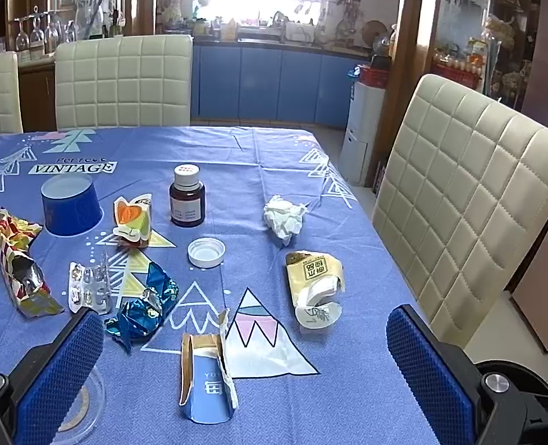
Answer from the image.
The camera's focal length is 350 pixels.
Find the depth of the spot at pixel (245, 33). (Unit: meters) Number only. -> 3.13
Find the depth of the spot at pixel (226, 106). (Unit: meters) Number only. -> 3.16
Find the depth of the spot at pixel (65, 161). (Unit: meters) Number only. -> 0.54
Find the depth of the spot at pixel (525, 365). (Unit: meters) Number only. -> 1.12
